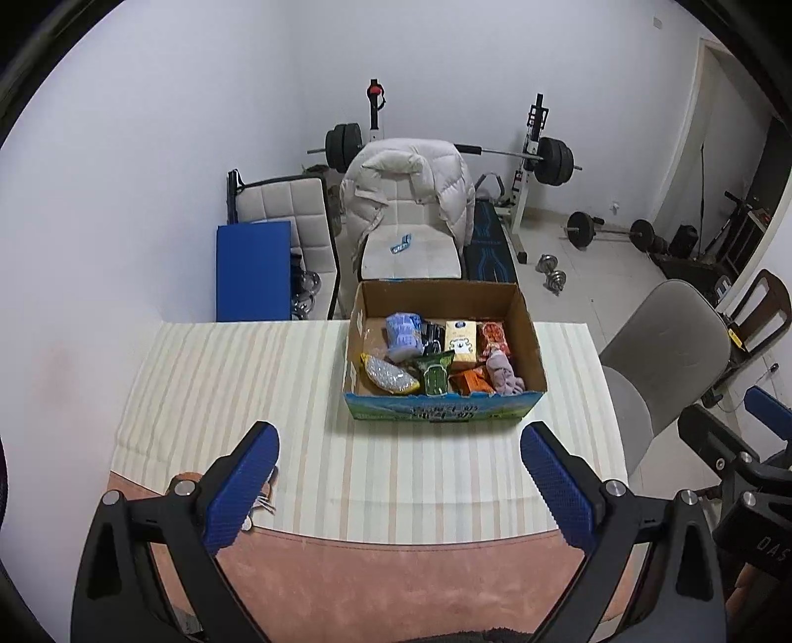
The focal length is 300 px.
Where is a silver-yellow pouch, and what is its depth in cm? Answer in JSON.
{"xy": [389, 376], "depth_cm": 54.9}
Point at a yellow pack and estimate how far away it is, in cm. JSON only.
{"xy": [461, 339], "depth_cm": 58.3}
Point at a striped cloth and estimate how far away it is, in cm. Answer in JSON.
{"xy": [248, 386], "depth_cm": 58.2}
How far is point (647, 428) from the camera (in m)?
0.761
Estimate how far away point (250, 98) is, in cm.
89.7
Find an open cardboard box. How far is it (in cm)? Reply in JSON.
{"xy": [525, 337], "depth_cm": 55.3}
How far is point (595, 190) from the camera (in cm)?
187.0
